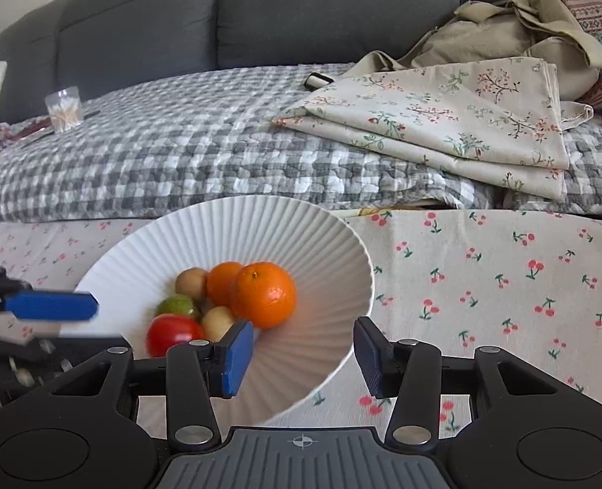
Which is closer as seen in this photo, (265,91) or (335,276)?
(335,276)

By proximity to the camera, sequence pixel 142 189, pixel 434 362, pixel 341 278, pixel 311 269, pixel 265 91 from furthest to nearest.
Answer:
1. pixel 265 91
2. pixel 142 189
3. pixel 311 269
4. pixel 341 278
5. pixel 434 362

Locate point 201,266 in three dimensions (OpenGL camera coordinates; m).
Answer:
(-0.079, -0.018, -0.288)

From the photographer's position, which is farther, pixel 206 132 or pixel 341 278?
pixel 206 132

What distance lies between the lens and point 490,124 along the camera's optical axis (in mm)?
347

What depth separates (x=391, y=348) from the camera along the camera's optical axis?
0.10 m

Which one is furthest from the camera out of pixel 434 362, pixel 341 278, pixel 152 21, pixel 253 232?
pixel 152 21

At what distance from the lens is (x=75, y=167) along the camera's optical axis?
16.73 inches

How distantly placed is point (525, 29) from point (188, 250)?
565mm

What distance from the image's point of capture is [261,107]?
46.4cm

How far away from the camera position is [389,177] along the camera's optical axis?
1.059 feet

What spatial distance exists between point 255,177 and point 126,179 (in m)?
0.16

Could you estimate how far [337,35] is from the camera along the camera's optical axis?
2.211 ft

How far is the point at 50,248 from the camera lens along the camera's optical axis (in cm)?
37.7

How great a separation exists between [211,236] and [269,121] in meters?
0.18

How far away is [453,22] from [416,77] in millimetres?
268

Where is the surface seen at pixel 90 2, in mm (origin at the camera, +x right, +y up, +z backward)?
(-660, 749, -836)

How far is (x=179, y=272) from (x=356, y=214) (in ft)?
0.50

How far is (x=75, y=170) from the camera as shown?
16.63 inches

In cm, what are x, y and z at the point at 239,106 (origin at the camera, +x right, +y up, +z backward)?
(-8.6, 19.1, -48.6)

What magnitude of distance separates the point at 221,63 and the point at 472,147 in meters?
0.70

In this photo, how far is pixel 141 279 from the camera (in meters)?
0.27

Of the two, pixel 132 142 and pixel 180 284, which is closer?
pixel 180 284
